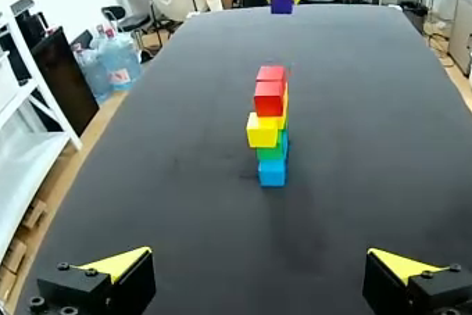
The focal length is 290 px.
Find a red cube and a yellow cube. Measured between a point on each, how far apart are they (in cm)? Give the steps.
Red cube: pixel (270, 90), depth ≈ 32.6 cm
Yellow cube: pixel (261, 132), depth ≈ 32.8 cm
Gap in the image plane ≈ 4.8 cm
Depth gap = 32.8 - 32.6 = 0.2 cm
Total distance = √(gap in the image plane² + depth gap²) = √(4.8² + 0.2²) = 4.8 cm
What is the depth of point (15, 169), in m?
1.355
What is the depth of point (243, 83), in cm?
55.2
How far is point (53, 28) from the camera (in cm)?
146.3
